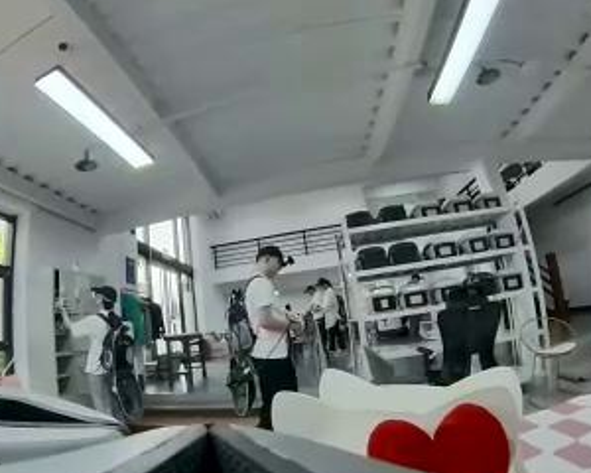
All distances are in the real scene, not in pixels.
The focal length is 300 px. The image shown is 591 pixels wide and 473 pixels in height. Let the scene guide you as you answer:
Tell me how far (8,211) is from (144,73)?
2.38 m

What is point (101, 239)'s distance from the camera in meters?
3.90

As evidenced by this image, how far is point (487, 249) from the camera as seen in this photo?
311.6cm

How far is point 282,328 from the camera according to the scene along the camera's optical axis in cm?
199.2

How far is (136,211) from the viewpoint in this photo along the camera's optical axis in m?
3.82

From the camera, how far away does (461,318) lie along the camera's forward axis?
216.4 centimetres

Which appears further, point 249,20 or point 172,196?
point 172,196

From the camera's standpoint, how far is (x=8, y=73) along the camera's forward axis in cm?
139.1

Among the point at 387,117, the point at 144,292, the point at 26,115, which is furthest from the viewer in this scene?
the point at 144,292

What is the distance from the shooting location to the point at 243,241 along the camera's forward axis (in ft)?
18.62

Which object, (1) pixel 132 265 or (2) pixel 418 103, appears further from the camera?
(1) pixel 132 265

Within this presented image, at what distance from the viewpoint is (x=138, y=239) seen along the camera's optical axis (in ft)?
15.26

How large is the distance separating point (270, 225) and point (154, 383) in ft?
11.75

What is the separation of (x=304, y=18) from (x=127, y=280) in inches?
172.44

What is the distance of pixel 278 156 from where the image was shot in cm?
358.1

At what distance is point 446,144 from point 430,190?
4.89 m

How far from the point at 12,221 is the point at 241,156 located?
289.8cm

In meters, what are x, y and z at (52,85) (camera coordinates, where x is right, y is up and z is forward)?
(-1.370, 0.980, 1.327)

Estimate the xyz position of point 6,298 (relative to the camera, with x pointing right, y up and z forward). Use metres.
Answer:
(-3.148, -0.608, 2.243)

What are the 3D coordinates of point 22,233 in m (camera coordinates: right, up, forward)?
(-3.078, 0.141, 2.507)

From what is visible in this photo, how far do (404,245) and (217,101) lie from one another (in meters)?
2.27

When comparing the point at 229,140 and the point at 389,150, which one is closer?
the point at 229,140

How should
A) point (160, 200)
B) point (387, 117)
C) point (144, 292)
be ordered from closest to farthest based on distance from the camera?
point (387, 117)
point (160, 200)
point (144, 292)
